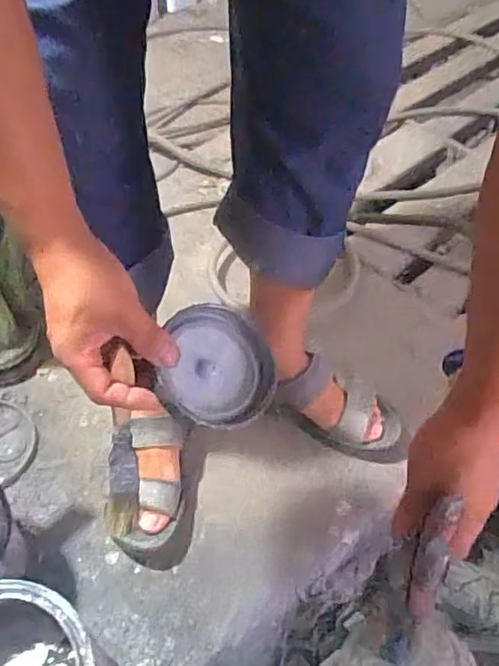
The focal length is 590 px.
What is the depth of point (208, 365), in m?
0.460
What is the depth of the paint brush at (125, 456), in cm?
46.2
